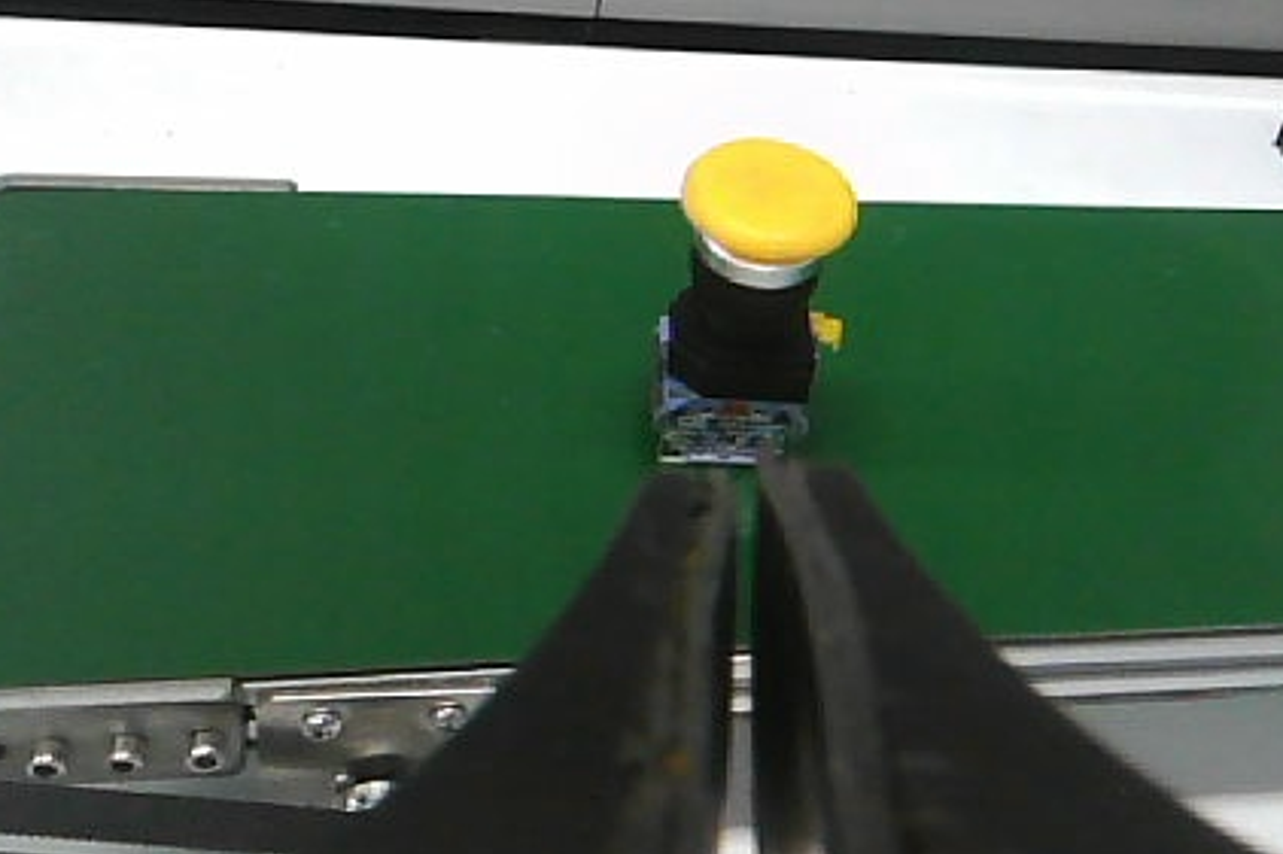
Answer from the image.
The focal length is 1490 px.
> Is the width of the yellow button at x=767, y=199 above 2 cm?
Yes.
> I'd like the distance from the camera to the yellow button at x=767, y=199. (in cm) Answer in a sentence.
The range from the camera to the yellow button at x=767, y=199 is 31.5 cm.
